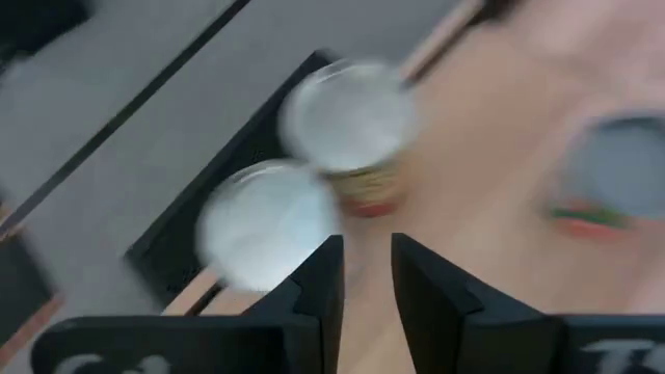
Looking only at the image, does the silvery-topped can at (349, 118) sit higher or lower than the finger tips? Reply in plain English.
In the image, the silvery-topped can at (349, 118) appears higher than the finger tips.
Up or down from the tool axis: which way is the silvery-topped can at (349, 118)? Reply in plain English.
In the gripper frame, pointing straight at the silvery-topped can at (349, 118) requires the gripper to move up.
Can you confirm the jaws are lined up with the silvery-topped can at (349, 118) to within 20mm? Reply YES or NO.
NO
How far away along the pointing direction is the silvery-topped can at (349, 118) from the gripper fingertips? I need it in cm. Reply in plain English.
The silvery-topped can at (349, 118) lies ahead of the gripper tips, along the gripper axis, by 8.1cm.
